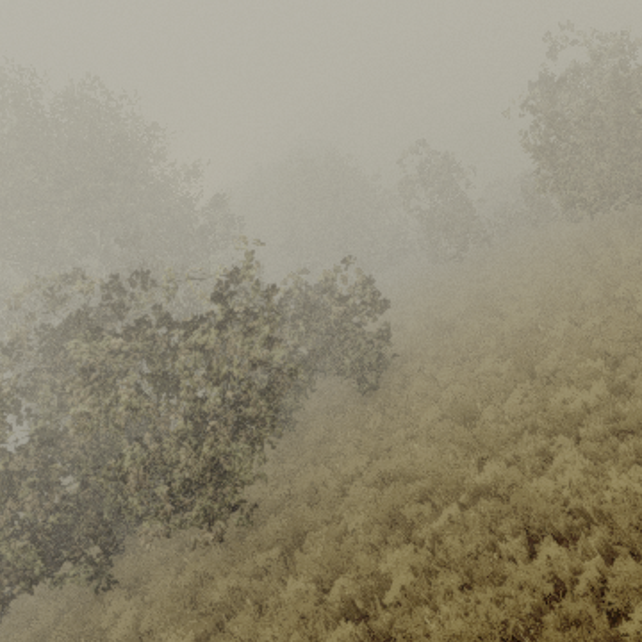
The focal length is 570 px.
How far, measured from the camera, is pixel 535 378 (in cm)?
1109

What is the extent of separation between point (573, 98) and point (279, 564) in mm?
19832

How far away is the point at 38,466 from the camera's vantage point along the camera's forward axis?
42.4 feet

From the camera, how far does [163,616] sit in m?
10.5

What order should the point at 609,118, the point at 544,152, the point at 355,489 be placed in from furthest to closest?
the point at 544,152
the point at 609,118
the point at 355,489

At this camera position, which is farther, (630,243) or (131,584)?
(630,243)

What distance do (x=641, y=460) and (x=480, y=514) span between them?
2247 millimetres

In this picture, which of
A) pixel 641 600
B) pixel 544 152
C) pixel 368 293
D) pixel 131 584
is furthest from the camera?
pixel 544 152

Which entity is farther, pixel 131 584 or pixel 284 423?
pixel 284 423

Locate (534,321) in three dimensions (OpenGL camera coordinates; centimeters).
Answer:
(570, 2, -1474)

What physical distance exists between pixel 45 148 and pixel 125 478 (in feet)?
60.3

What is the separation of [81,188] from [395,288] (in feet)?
72.8

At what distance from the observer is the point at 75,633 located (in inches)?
474

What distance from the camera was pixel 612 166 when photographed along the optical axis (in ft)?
60.8

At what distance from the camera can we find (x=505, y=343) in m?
14.8

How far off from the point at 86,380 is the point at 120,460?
6.31ft

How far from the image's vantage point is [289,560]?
10416mm

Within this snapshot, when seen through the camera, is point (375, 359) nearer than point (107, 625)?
No

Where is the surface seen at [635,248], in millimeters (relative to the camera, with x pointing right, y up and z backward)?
(8794, 2037, -15070)

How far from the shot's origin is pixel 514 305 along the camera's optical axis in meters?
16.3

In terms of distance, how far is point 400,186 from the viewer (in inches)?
1258

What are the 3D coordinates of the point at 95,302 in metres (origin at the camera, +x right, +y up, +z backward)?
(-11.66, 1.14, -31.07)
